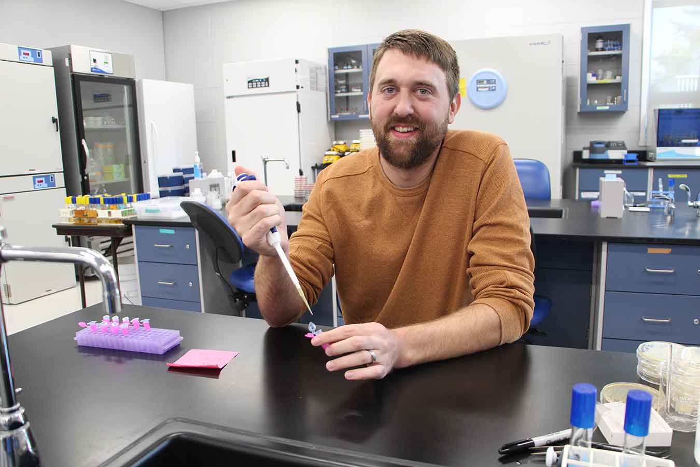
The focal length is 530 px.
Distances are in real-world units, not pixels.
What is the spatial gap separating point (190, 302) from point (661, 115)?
412 cm

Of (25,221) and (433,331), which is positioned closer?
(433,331)

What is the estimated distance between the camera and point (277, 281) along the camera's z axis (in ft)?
3.82

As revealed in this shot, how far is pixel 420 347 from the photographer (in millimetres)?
975

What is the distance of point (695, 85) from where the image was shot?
4711mm

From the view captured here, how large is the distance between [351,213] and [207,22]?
5.44 meters

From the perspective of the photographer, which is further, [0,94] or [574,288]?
[0,94]

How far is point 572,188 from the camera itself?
4922mm

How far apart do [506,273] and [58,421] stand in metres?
0.90

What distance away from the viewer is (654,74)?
474 cm

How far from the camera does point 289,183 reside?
5031 mm

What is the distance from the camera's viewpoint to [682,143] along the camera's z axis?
4438 millimetres

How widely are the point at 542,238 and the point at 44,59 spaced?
4.01 metres

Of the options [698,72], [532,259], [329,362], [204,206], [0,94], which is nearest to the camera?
[329,362]

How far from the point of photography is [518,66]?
438 centimetres

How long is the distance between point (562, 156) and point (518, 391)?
4375 millimetres

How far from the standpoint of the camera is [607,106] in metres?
4.57

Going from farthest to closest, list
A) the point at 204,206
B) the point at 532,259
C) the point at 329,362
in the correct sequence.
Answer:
the point at 204,206 > the point at 532,259 > the point at 329,362

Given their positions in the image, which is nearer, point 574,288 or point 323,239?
point 323,239

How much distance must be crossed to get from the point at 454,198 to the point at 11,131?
12.9 ft

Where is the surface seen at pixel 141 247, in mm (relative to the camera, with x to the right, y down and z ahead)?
(-1214, 83, 3098)

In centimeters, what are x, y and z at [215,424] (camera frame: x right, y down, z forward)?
(-20, 29, 80)

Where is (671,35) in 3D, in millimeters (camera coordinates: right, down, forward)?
(2819, -1733, 4652)
